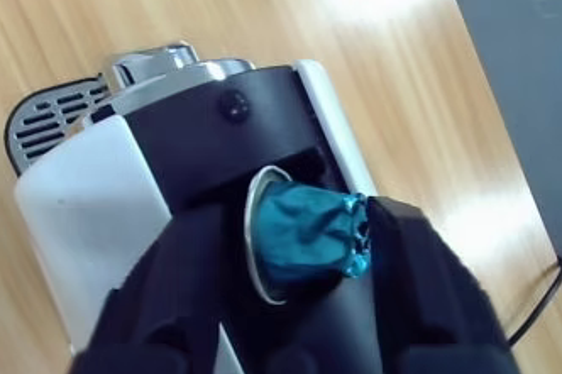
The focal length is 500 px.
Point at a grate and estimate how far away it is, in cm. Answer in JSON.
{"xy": [43, 115], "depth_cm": 29.0}
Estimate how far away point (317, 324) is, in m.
0.118
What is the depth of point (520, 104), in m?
1.661
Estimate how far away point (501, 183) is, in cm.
47.8
